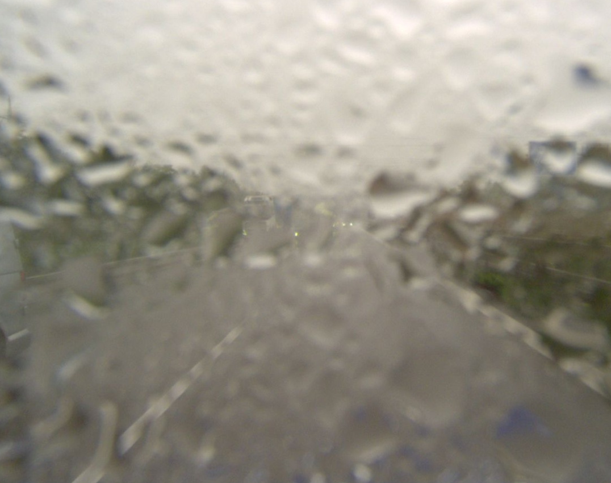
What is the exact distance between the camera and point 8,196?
29.8m

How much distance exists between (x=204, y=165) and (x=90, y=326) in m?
75.2

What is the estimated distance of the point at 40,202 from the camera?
34.1 meters

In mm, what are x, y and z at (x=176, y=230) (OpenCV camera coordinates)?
(-12291, -1162, 51829)

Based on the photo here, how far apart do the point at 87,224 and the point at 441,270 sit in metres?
28.1

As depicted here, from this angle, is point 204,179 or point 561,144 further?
point 204,179

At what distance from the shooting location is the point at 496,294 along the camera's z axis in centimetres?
1018

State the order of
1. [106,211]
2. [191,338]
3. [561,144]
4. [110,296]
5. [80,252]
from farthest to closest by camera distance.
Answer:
[561,144] > [106,211] > [80,252] > [110,296] > [191,338]

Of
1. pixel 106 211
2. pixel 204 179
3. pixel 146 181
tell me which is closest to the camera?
pixel 106 211

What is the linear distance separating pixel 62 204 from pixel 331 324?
33.9 meters

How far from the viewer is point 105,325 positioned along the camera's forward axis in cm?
736

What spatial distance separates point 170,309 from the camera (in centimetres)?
979

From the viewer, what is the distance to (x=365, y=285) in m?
12.5

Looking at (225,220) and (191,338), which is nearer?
(191,338)

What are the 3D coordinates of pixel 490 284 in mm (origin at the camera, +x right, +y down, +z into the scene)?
(3806, 869, 10215)

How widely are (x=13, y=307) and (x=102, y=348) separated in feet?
6.44

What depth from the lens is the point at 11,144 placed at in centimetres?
3186

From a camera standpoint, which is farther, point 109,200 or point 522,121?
point 522,121

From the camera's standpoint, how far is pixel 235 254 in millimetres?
16370

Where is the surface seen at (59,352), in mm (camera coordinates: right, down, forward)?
(-2729, 1240, 6143)

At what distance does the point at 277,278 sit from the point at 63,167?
32780 millimetres

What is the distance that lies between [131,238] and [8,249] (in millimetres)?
37474

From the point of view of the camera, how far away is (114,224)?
134 feet
